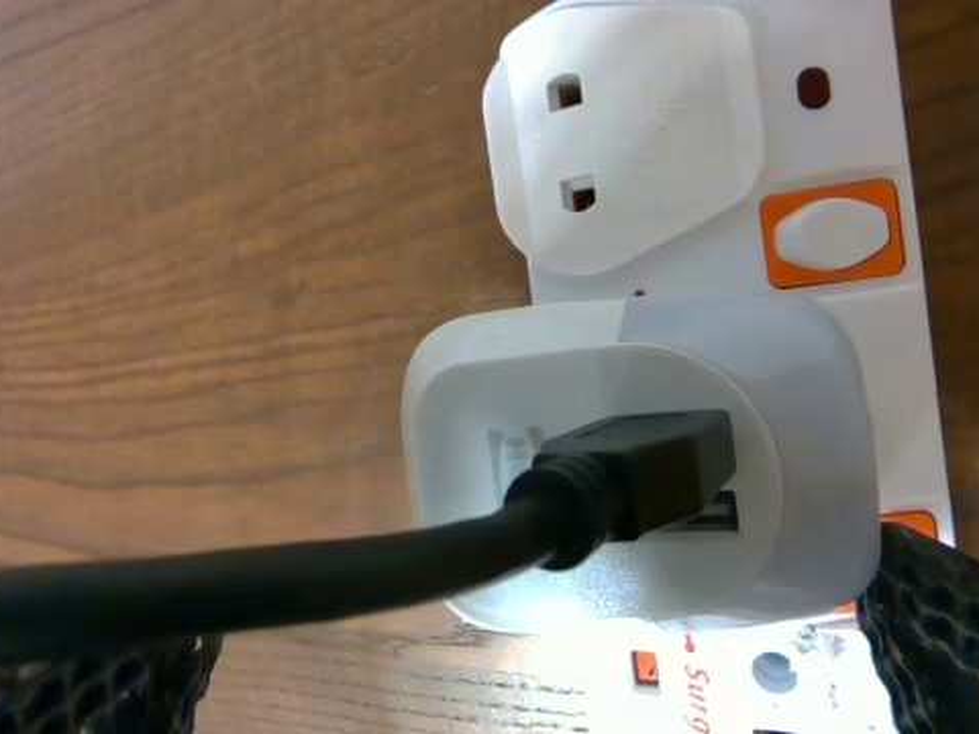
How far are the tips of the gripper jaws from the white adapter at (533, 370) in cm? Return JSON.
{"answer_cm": 3.5}
